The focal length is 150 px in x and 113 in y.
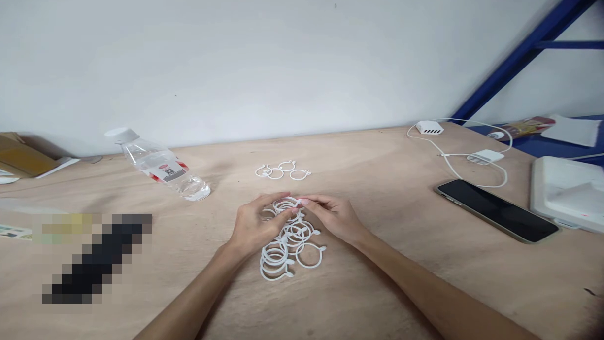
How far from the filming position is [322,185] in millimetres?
376

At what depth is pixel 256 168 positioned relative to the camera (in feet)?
1.381

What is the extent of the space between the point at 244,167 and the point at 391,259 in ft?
1.274

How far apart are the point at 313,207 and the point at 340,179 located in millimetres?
160

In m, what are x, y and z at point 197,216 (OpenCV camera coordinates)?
(-0.230, 0.135, 0.310)

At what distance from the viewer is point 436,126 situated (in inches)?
21.92

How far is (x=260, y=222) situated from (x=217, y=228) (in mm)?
144

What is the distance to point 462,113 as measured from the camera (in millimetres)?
606

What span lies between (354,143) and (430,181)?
0.235 m

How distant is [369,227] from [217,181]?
0.381 metres

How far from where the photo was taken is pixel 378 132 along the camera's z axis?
0.581 meters

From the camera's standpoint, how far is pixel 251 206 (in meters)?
0.216

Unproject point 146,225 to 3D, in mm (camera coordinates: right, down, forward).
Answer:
(-347, 164, 302)

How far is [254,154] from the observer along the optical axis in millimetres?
468

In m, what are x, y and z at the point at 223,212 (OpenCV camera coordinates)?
(-0.173, 0.123, 0.317)

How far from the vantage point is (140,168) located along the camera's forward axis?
0.724ft

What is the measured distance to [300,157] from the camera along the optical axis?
45.6 centimetres

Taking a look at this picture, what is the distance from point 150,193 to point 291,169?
1.257ft
